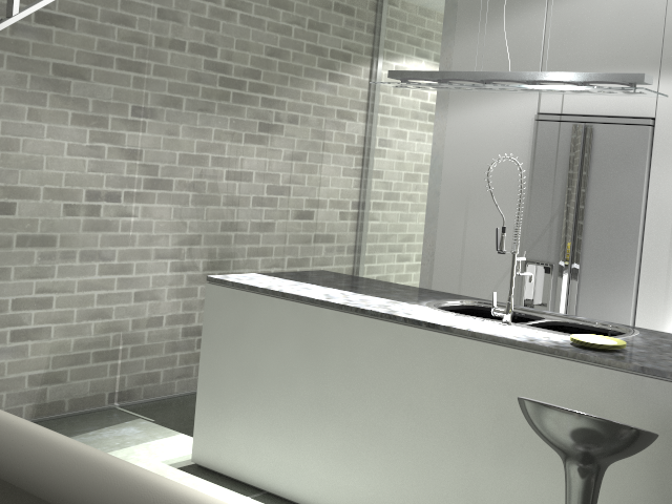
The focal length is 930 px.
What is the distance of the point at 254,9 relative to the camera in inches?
248

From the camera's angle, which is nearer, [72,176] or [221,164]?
[72,176]

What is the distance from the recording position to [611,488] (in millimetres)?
3407

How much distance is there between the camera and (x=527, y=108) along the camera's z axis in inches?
225

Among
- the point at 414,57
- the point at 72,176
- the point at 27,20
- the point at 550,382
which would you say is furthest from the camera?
the point at 414,57

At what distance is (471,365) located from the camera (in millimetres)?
3786

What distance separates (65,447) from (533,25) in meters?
4.02

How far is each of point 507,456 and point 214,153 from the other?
3.26 m

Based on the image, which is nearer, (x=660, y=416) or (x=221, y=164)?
(x=660, y=416)

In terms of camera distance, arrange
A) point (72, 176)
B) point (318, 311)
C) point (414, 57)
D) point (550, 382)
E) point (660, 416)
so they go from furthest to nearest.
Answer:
point (414, 57)
point (72, 176)
point (318, 311)
point (550, 382)
point (660, 416)

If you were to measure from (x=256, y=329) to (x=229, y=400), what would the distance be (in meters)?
0.41

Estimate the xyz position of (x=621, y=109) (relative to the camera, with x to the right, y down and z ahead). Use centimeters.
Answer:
(166, -83, 531)

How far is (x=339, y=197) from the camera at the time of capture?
723 cm

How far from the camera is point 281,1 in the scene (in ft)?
21.3

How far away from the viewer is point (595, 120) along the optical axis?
5.37 meters

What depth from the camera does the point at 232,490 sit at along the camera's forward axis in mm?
4576

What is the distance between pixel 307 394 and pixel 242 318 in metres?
0.54

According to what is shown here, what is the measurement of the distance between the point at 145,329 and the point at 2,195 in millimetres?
1304

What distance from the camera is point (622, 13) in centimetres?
529

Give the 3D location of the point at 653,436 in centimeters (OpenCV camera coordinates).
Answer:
(98, 57, 285)

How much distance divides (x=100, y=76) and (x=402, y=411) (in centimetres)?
277

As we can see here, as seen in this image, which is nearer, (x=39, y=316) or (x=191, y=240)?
(x=39, y=316)

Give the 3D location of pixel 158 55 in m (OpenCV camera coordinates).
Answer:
(-1.09, -1.21, 5.75)
